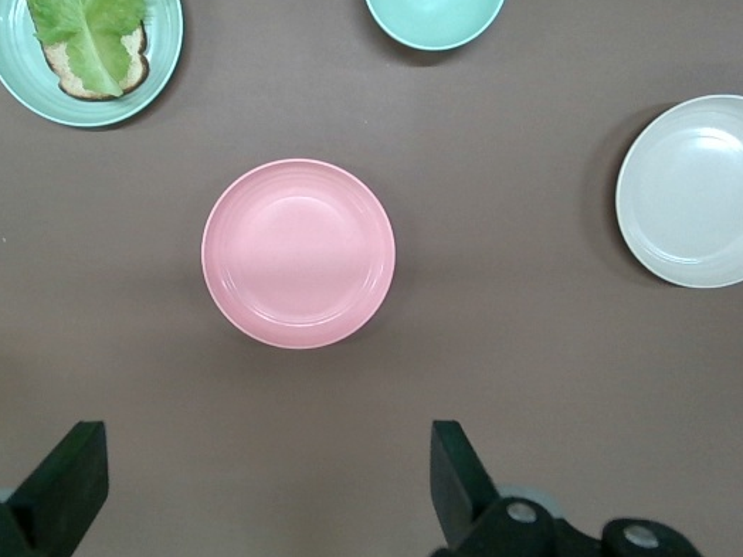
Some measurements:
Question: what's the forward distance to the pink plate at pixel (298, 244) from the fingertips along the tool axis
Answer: 42 centimeters.

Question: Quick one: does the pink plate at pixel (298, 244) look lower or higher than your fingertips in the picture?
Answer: Higher.

